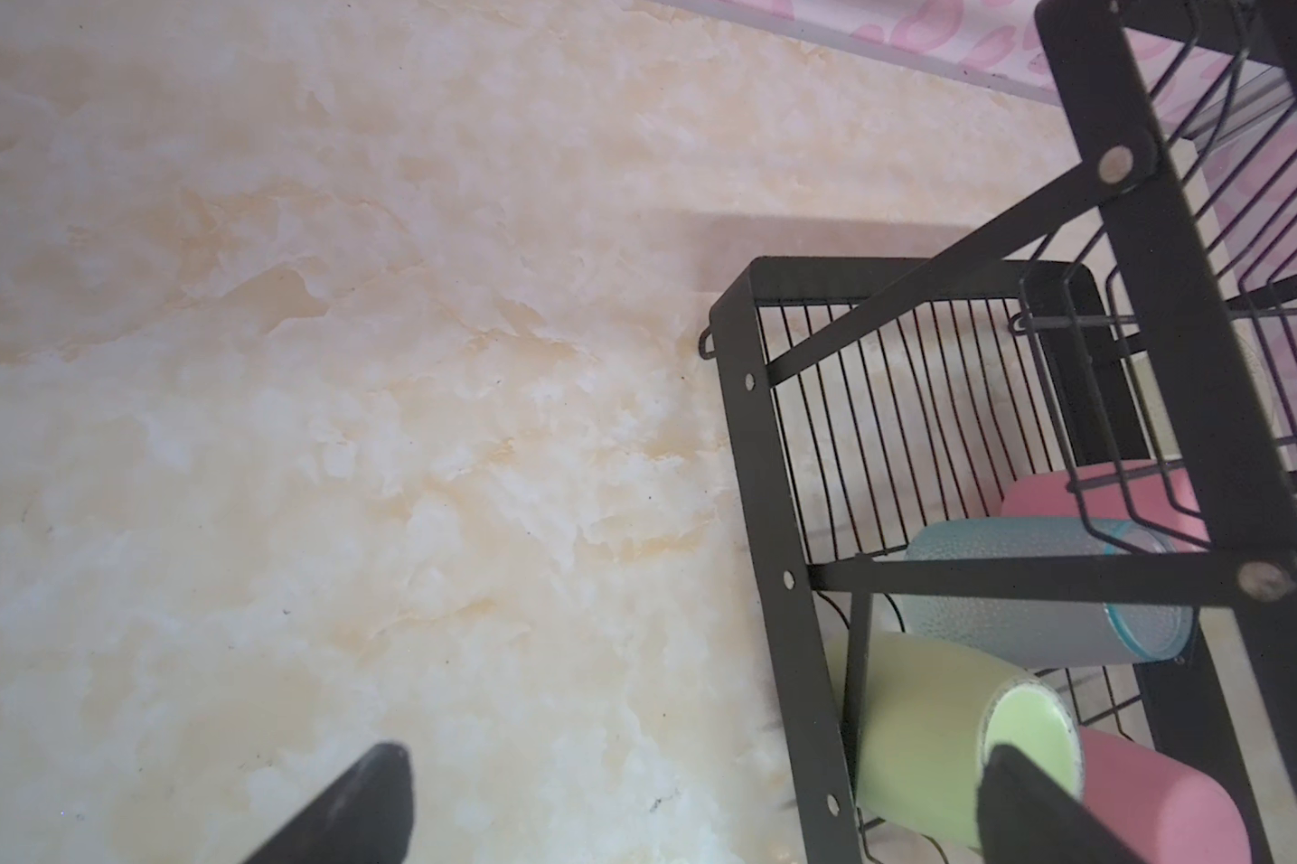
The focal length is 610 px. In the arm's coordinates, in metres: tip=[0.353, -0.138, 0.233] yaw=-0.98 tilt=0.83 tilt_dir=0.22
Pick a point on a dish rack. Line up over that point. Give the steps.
Dish rack: at (1220, 337)
Spot straight below the gripper: (508, 680)
Offset right in the picture ≈ 0.119 m
Offset up in the picture ≈ 0.079 m
Picture right, in the arm's axes = (cos(yaw), sin(yaw)) = (cos(-0.98), sin(-0.98)) = (0.557, -0.830)
Picture up, in the arm's axes = (-sin(yaw), cos(yaw)) = (0.830, 0.557)
Move = offset right * picture right + offset up * picture up = 0.119 * (0.557, -0.830) + 0.079 * (0.830, 0.557) = (0.132, -0.055) m
New position = tip + move = (0.353, -0.138) + (0.132, -0.055) = (0.485, -0.193) m
Length of the move = sqrt(0.132^2 + (-0.055)^2) = 0.143 m
Lined up already (within 0.02 m)? 0.143 >= 0.02, so no
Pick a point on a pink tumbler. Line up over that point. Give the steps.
Pink tumbler: at (1160, 804)
Spot straight below the gripper: (508, 680)
Offset right in the picture ≈ 0.263 m
Offset up in the picture ≈ -0.048 m
Picture right, in the arm's axes = (cos(yaw), sin(yaw)) = (cos(-0.98), sin(-0.98)) = (0.557, -0.830)
Picture up, in the arm's axes = (-sin(yaw), cos(yaw)) = (0.830, 0.557)
Move = offset right * picture right + offset up * picture up = 0.263 * (0.557, -0.830) + (-0.048) * (0.830, 0.557) = (0.107, -0.245) m
New position = tip + move = (0.353, -0.138) + (0.107, -0.245) = (0.460, -0.383) m
Length of the move = sqrt(0.107^2 + (-0.245)^2) = 0.267 m
Lined up already (within 0.02 m)? 0.267 >= 0.02, so no
